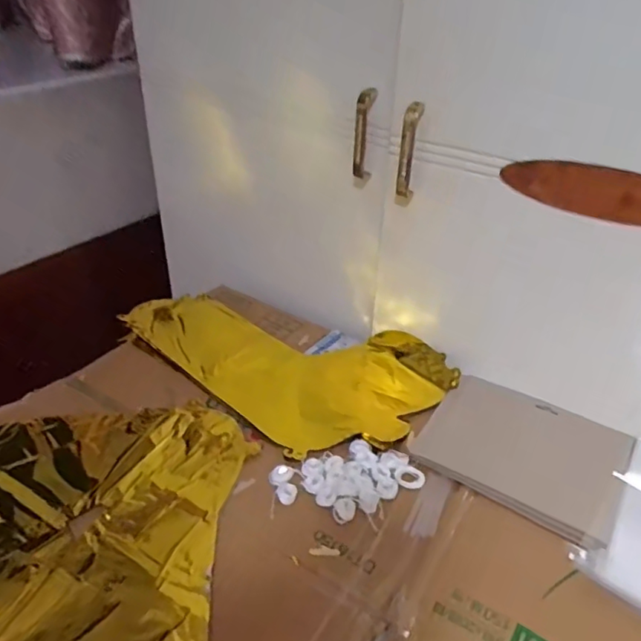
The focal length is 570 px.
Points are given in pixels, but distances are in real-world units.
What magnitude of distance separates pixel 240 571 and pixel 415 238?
1.369 ft

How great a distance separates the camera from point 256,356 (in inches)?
29.87

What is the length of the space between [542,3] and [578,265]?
11.78 inches

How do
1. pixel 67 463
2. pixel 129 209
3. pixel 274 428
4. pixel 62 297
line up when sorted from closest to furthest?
pixel 67 463
pixel 274 428
pixel 62 297
pixel 129 209

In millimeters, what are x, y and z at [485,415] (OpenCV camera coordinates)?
(194, 112, 663)

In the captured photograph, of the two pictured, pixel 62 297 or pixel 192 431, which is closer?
pixel 192 431

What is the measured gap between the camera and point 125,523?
1.724 feet

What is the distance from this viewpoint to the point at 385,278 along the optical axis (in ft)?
2.400

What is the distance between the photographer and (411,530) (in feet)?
1.757

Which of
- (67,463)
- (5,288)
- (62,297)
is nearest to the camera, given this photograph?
(67,463)

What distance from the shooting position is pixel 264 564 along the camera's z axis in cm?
50.0

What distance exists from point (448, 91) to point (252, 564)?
54.2 cm

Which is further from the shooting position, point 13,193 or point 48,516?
point 13,193

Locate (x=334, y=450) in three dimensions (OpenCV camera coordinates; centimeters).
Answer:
(1.5, 14.0, 60.5)

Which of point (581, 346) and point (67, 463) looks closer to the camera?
point (67, 463)

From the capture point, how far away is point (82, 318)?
3.487 ft

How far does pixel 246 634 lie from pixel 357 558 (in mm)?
117

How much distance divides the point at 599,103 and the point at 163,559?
684mm

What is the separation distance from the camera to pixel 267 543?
1.694 feet

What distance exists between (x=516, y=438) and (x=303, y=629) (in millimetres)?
319

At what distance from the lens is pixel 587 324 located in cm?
65.2

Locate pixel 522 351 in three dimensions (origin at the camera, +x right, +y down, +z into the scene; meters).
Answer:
(0.247, 0.038, 0.687)

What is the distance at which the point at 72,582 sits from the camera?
0.481 m
